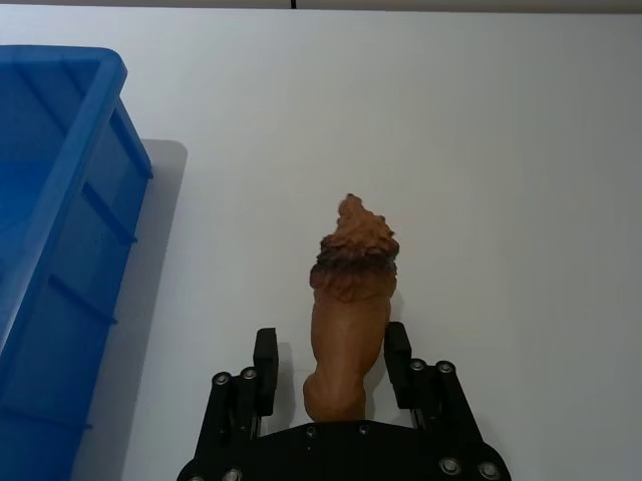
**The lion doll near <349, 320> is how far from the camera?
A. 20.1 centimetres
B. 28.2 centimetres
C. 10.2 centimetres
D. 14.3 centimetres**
D

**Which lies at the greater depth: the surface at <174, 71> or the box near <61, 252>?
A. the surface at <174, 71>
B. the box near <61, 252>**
A

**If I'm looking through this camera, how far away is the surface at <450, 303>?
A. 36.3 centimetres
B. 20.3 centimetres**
B

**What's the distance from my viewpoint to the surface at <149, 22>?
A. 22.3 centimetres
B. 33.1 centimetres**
B

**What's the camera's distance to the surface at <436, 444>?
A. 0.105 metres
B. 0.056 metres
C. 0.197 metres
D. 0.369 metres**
A

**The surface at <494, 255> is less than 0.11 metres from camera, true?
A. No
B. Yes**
A

